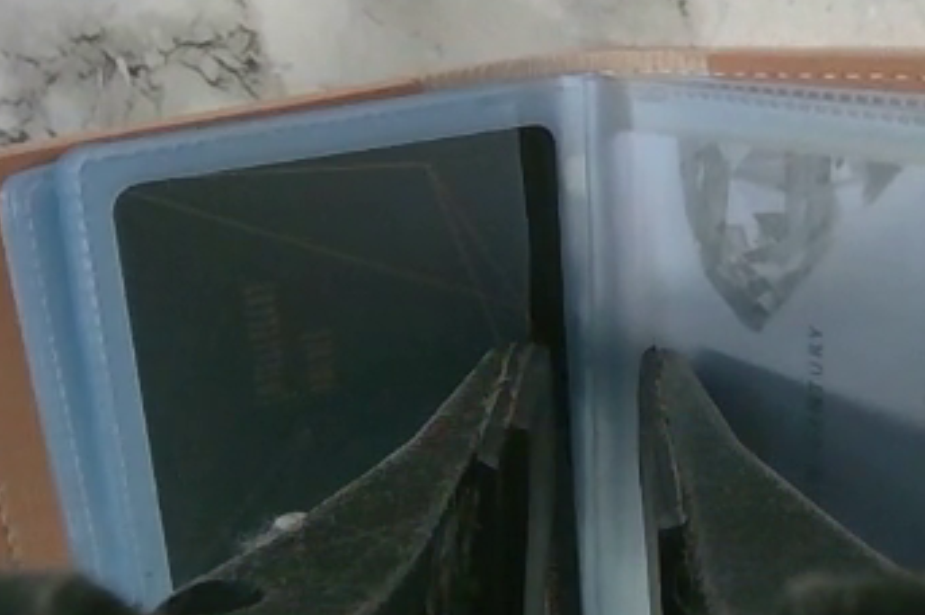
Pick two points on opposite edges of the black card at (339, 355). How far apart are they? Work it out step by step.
True size ~ 4.5 cm
Edge pixels: (142, 386), (526, 326)
Size in pixels = sqrt((526 - 142)**2 + (386 - 326)**2) = 389 px
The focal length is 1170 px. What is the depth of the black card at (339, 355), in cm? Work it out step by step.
Depth = focal length * true size / size in pixels = 1170 * 4.5 / 389 = 13.5 cm
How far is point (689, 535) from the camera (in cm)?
8.7
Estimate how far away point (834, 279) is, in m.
0.13
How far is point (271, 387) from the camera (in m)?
0.13
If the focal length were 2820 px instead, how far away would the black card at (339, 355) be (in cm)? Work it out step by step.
Depth = focal length * true size / size in pixels = 2820 * 4.5 / 389 = 32.6 cm
